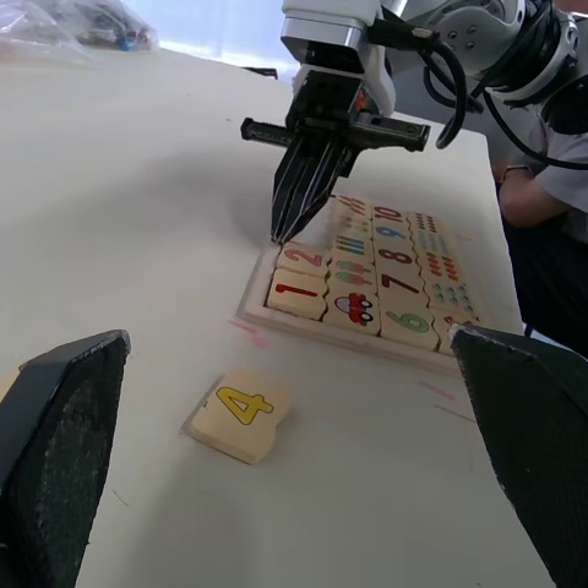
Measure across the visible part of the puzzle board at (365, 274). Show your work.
Physical size ≈ 12.3 cm
Endpoints: (265, 248), (479, 305)
Size in pixels = √((479 − 265)² + (305 − 248)²) = 221 px
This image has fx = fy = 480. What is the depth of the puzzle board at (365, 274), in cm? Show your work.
Distance = focal length × physical size ÷ size in pixels = 480 × 12.3 ÷ 221 = 26.7 cm
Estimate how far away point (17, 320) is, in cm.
18.6
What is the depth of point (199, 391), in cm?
17.5
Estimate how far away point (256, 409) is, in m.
0.170
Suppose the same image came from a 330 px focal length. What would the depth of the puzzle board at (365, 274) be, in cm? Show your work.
Distance = focal length × physical size ÷ size in pixels = 330 × 12.3 ÷ 221 = 18.4 cm
